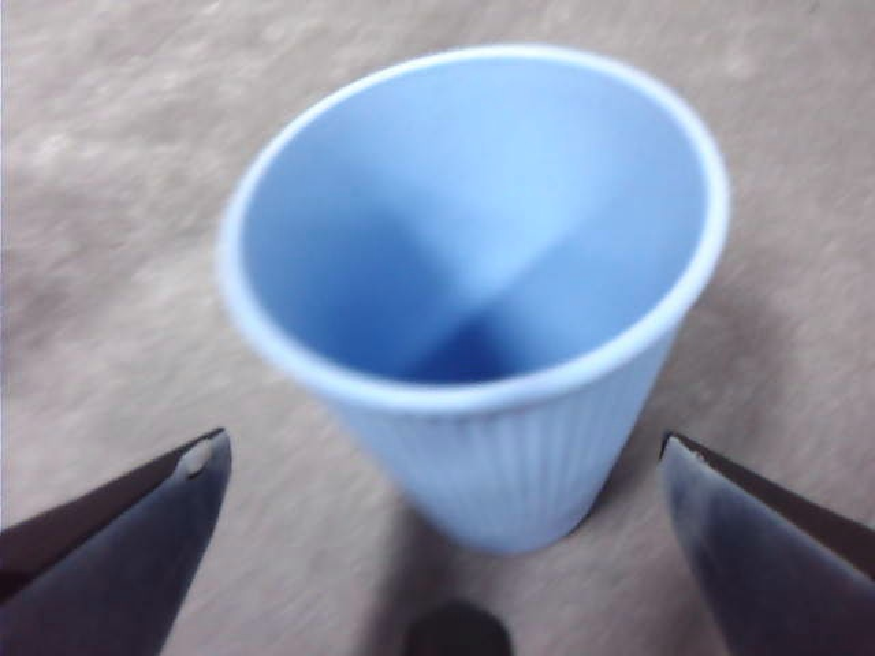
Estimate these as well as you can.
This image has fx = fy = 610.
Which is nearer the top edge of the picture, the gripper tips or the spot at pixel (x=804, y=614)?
the gripper tips
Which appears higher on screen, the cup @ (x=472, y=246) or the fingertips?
the cup @ (x=472, y=246)
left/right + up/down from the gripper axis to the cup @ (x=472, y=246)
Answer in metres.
right 0.007 m, up 0.033 m
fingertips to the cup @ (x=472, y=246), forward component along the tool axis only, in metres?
about 0.045 m
